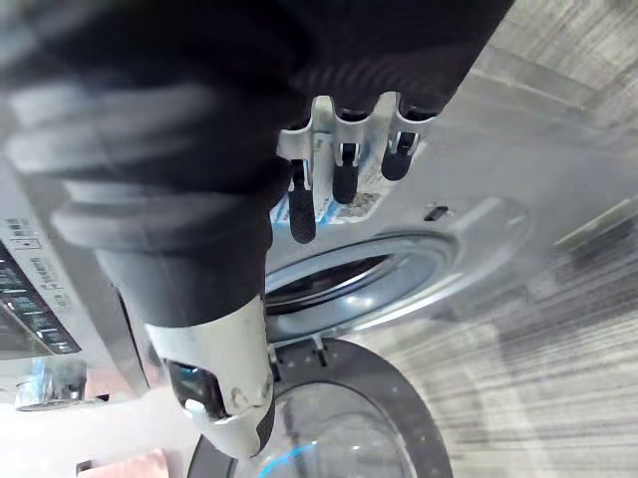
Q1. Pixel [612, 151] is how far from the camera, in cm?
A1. 27.4 centimeters or so.

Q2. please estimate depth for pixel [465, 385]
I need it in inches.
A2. Its depth is about 28.7 inches.

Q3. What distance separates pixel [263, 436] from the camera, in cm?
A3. Approximately 7.6 centimeters.

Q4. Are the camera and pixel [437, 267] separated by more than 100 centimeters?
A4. no

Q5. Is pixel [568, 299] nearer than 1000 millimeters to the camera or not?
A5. yes

